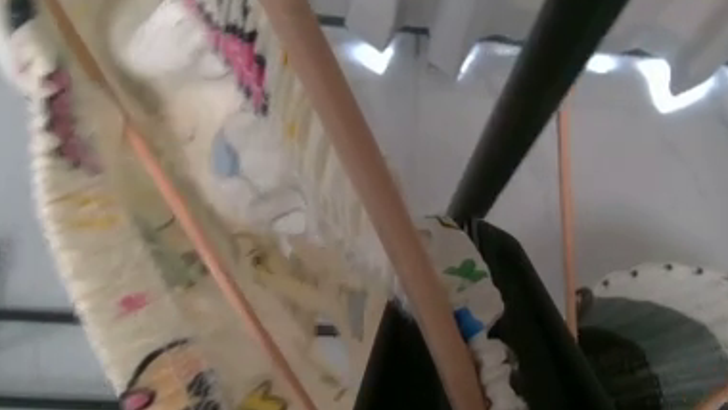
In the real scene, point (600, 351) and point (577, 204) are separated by 32 cm, point to point.
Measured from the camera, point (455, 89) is 125 cm away.
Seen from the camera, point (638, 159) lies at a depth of 121 cm.
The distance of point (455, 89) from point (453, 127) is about 8 cm.
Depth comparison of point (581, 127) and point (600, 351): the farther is point (581, 127).
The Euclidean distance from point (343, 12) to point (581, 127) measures 52 cm.
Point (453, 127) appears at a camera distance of 122 cm.
